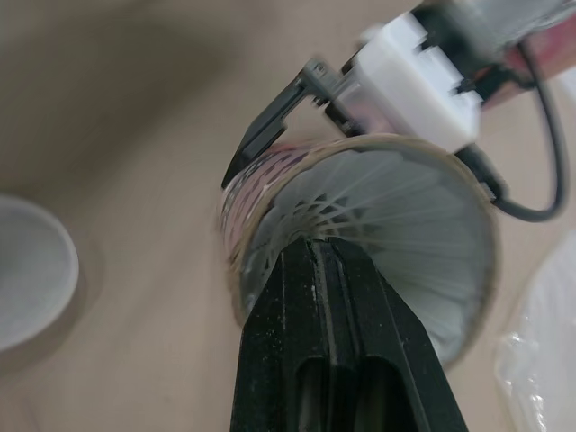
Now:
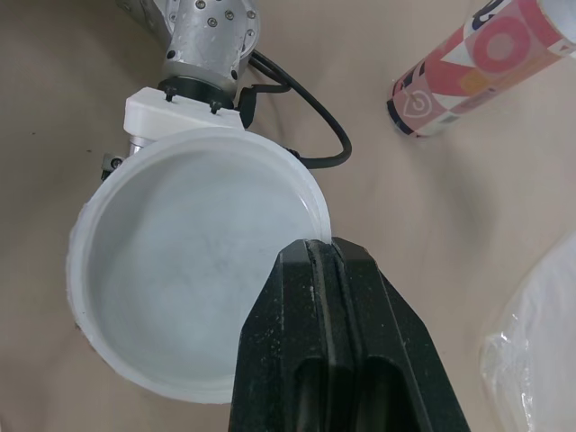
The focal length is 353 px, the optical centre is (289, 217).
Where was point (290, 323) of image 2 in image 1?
on the gripper
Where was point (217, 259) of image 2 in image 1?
out of view
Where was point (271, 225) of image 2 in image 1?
out of view
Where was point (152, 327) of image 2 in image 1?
out of view
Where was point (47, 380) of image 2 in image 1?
out of view
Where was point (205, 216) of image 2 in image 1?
out of view
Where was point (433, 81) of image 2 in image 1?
hidden
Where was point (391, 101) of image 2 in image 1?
hidden
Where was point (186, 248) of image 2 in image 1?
out of view
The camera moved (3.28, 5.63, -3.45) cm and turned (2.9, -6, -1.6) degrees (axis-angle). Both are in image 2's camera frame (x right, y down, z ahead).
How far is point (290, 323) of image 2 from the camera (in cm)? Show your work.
Same point in image 1: it moves with the camera, so can't triangulate
Depth by eye ≈ 6.0 cm
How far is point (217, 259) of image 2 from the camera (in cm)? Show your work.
Same point in image 1: out of view, so can't triangulate
Depth by eye ≈ 10.7 cm
